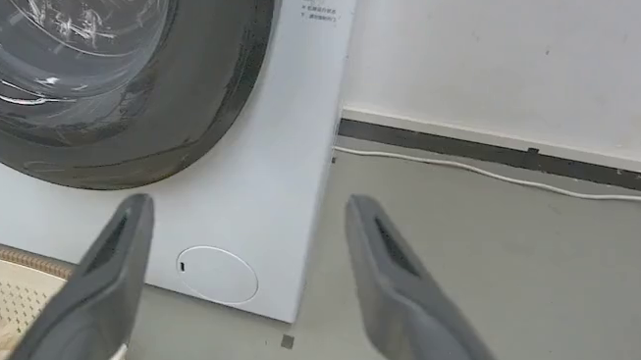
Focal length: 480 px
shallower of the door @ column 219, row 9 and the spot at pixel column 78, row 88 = door @ column 219, row 9
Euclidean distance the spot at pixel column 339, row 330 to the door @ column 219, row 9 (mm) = 495
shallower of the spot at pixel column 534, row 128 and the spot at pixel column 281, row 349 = spot at pixel column 281, row 349
